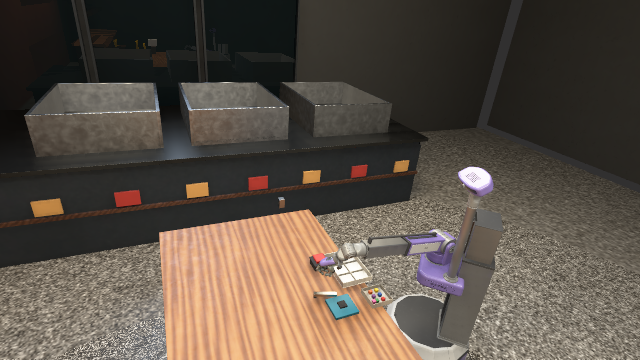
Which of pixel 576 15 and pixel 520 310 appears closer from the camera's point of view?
pixel 520 310

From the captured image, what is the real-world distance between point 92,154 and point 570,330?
170.26 inches

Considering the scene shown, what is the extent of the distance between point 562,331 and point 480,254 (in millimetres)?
1512

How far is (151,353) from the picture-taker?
2449 mm

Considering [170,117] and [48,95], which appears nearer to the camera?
[48,95]

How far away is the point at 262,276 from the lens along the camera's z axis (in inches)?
83.43

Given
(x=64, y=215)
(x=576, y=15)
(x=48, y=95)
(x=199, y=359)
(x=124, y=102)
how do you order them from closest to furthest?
(x=199, y=359) < (x=64, y=215) < (x=48, y=95) < (x=124, y=102) < (x=576, y=15)

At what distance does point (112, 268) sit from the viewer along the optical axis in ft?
10.375

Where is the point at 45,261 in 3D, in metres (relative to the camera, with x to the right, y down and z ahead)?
(-2.438, 0.724, 3.176)

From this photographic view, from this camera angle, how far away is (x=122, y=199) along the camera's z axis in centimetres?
320.6

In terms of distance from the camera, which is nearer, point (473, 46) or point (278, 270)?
point (278, 270)

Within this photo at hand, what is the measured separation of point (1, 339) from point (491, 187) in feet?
10.814

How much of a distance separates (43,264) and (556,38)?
28.129 ft

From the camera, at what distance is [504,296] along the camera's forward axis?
10.602ft

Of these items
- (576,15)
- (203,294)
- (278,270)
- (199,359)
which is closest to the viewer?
(199,359)

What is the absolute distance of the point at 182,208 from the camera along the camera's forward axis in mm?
3497

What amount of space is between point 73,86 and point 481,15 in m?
6.896

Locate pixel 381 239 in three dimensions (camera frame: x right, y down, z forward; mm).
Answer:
(349, 338, 2030)

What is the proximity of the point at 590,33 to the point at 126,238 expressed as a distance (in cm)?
785.0

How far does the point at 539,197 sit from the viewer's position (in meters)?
5.145

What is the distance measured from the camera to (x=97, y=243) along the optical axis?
130.21 inches

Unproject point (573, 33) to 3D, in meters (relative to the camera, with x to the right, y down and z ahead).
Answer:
(4.634, -2.678, 6.537)

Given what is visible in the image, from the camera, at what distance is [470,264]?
2151 millimetres
